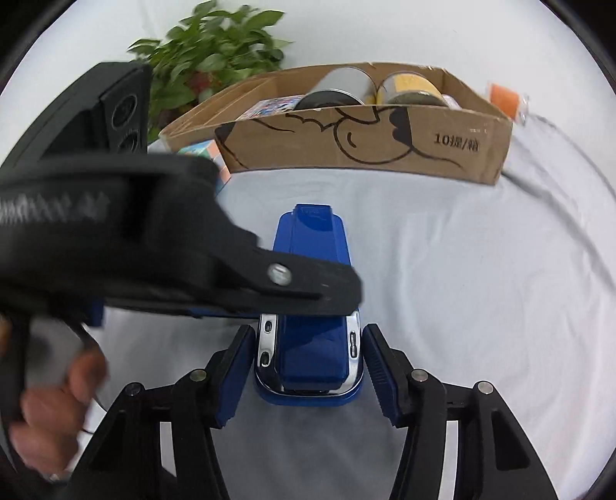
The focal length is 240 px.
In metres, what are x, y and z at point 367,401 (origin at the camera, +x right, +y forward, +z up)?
(0.032, 0.113, -0.074)

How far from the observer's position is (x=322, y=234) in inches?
5.91

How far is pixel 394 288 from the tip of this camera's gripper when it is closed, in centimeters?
6.4

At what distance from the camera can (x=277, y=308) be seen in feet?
0.244

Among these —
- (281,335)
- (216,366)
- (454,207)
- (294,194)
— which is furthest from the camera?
(294,194)

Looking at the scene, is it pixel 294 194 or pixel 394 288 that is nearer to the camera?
pixel 394 288

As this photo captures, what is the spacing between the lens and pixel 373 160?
0.195 meters

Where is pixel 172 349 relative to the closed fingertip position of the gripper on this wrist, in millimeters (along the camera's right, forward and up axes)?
(-101, 17, -24)

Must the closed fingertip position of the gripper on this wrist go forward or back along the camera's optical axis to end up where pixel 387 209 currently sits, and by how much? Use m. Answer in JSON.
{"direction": "forward", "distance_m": 0.059}

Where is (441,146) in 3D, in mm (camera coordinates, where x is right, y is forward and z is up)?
(114, 160, 104)

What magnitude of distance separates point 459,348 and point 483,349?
0.018 m

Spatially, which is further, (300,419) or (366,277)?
(366,277)

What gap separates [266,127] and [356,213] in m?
0.115

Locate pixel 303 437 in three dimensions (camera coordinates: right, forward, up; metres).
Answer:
(-0.002, 0.107, -0.095)

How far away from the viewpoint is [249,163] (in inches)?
9.08

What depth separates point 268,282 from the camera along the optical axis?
0.223ft

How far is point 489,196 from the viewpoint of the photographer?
177 mm

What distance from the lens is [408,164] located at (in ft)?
0.614

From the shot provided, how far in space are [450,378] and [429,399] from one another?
0.067 meters

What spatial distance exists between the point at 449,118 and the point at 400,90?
2.11 inches

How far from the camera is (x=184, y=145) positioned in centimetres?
22.2

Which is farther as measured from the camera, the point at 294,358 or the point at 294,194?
the point at 294,194

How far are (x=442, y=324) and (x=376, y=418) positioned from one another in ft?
0.231

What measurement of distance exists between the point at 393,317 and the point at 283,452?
105mm

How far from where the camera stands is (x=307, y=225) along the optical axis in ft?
0.510

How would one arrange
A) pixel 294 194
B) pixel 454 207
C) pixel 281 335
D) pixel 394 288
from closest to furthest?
pixel 281 335, pixel 394 288, pixel 454 207, pixel 294 194

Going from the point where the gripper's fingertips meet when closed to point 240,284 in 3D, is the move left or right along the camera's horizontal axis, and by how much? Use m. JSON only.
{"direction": "left", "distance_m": 0.020}
